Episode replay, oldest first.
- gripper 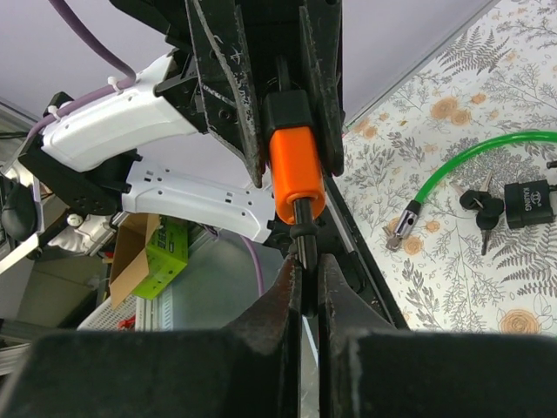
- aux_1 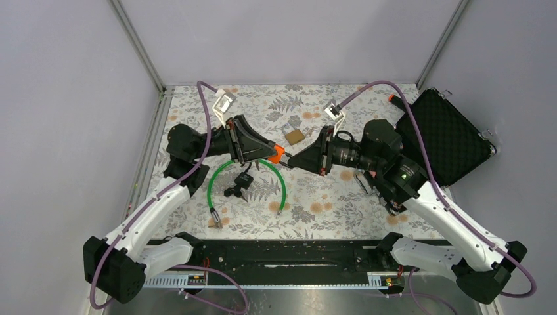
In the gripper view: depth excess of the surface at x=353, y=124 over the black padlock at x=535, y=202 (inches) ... 13.4
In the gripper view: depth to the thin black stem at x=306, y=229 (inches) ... 5.2
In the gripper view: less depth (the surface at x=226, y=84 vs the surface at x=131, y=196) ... surface at x=226, y=84
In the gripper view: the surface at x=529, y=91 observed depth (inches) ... 19.9
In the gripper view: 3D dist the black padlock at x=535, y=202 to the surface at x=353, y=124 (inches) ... 15.9
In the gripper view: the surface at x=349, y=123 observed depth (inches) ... 30.2
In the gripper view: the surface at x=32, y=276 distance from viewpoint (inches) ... 104.5
